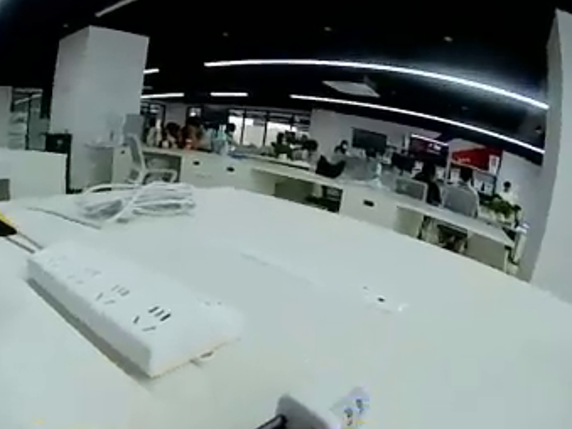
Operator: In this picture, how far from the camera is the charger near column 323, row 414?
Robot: Estimated at 5.4 in.
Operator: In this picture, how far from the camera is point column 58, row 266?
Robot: Estimated at 10.5 in.
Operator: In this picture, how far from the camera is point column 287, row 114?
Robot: Estimated at 214.8 in.
